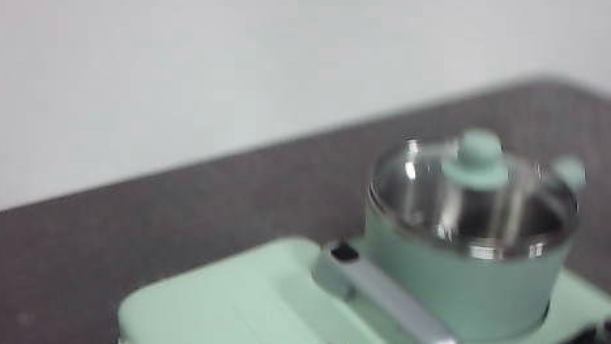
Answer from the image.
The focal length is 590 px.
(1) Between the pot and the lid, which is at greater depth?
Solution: the lid
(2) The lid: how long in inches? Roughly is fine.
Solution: roughly 6 inches
